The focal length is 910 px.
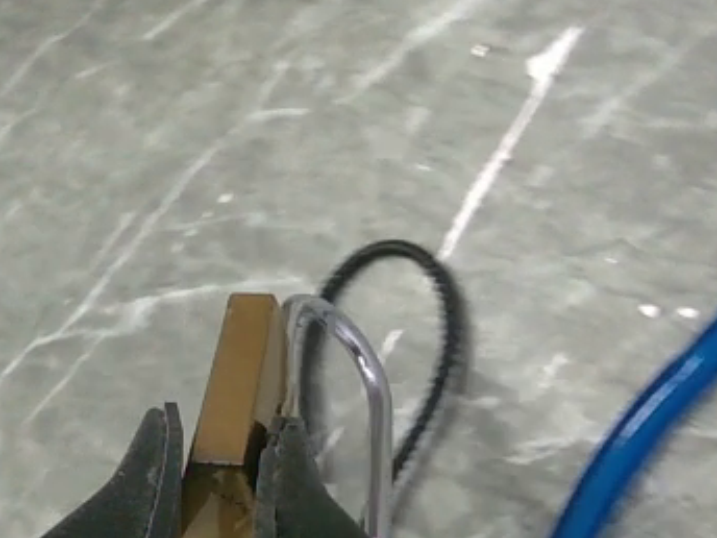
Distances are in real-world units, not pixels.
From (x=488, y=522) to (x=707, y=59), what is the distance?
0.508 feet

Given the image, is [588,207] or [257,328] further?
[588,207]

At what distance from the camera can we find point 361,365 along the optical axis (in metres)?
0.313

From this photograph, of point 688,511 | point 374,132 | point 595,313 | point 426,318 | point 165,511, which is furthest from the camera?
point 374,132

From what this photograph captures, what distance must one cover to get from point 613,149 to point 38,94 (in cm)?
29.3

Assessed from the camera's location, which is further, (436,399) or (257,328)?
(436,399)

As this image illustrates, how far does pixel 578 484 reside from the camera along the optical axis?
26.5cm

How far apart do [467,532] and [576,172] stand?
0.119 meters

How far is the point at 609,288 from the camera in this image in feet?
0.927

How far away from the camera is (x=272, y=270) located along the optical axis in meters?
0.349

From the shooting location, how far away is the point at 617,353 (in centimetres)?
27.7

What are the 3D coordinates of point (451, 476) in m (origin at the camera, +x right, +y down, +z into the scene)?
(0.029, 0.067, 0.292)

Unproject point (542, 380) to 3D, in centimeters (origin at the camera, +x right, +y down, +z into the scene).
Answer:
(5.6, 3.5, 28.5)

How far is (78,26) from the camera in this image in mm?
448

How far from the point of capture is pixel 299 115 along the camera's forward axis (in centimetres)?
36.1

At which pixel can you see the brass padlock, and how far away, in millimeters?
(234, 372), 150 millimeters

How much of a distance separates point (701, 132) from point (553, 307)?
0.067m

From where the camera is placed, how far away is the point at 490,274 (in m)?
0.303
